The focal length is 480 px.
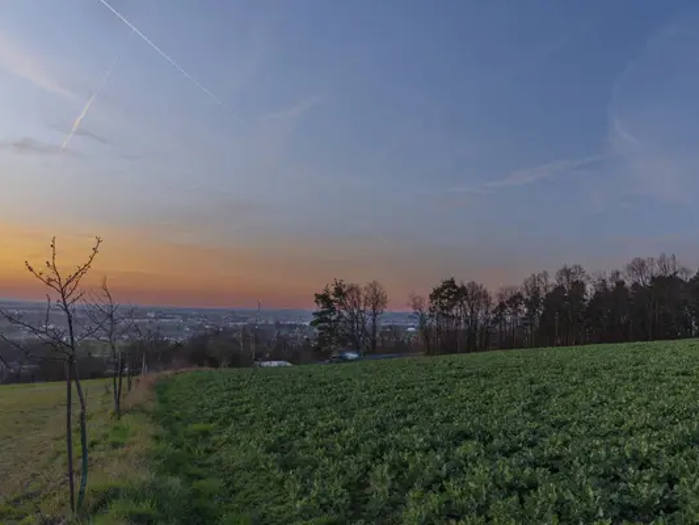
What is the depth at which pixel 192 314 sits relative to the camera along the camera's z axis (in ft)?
182

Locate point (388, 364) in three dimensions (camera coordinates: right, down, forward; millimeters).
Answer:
(2138, 5543, 26268)

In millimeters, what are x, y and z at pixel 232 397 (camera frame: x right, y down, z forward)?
(-4006, 4623, 16522)

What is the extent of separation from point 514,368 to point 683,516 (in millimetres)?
14146

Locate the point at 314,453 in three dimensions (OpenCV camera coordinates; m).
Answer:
(-0.58, 3.15, 7.95)

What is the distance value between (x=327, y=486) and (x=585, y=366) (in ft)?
40.1

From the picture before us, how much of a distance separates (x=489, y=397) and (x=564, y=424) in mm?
3744

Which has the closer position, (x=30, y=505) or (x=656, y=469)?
(x=656, y=469)

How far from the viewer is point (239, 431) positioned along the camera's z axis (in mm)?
10795

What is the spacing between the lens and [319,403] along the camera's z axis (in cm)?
1296

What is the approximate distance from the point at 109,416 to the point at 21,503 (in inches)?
295

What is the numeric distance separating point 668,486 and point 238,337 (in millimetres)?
61522

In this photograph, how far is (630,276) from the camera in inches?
2441

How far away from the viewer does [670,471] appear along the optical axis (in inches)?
188

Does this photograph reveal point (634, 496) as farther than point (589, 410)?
No

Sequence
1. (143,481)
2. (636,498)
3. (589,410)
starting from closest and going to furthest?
(636,498), (143,481), (589,410)

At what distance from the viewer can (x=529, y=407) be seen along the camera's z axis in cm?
942

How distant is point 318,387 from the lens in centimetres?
1661

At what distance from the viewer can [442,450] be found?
6.67 m

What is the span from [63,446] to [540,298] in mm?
59695

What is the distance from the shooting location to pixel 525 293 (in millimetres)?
65102

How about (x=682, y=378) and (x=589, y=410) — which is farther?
(x=682, y=378)

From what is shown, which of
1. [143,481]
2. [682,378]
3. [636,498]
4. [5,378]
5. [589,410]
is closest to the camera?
[636,498]
